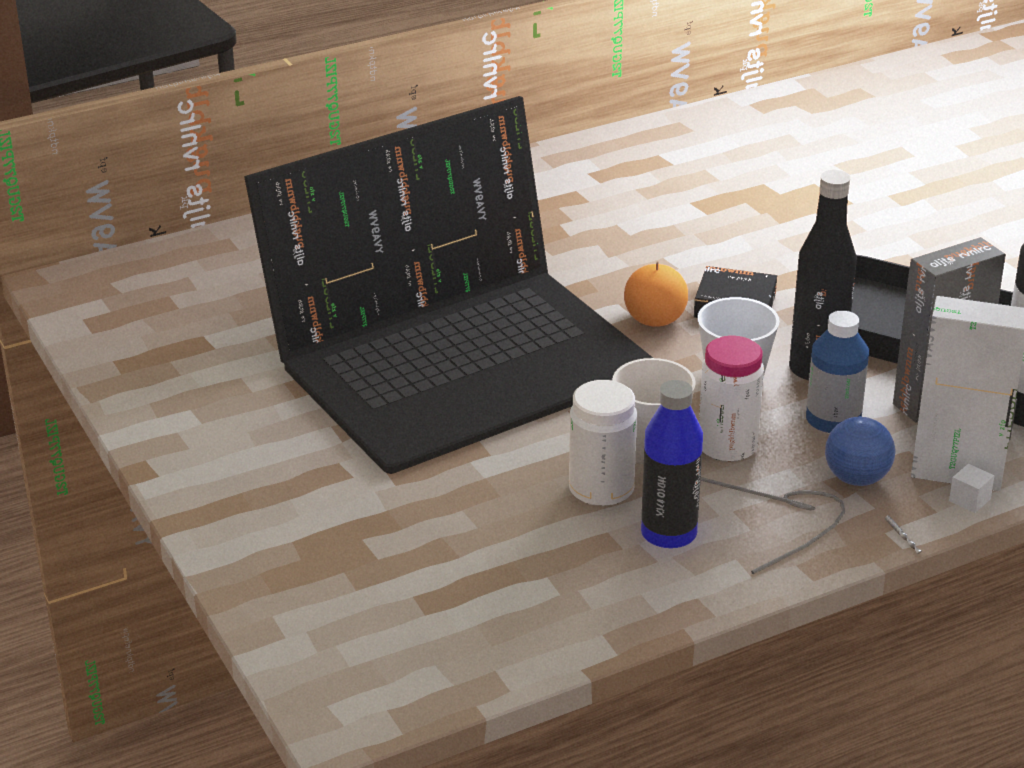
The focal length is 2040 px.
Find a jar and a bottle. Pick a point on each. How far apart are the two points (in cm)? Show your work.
Jar: pixel (602, 443), depth ~ 194.0 cm
Bottle: pixel (837, 373), depth ~ 204.7 cm
Gap in the image plane ~ 25.0 cm
Depth gap = 204.7 - 194.0 = 10.7 cm
Straight-line distance = sqrt(gap in the image plane**2 + depth gap**2) = sqrt(25.0**2 + 10.7**2) = 27.2 cm
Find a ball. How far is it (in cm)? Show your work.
Pixel: (860, 451)
Edge pixels: (825, 451), (894, 451)
Size in pixels = 894 - 825 = 69 px
True size ~ 6.6 cm
Distance from the camera = focal length * true size / size in pixels = 2040 * 6.6 / 69 = 195.1 cm
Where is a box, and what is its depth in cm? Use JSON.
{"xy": [968, 389], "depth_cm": 195.2}
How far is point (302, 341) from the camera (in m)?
2.185
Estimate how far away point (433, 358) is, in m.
2.182
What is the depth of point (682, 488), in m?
1.898
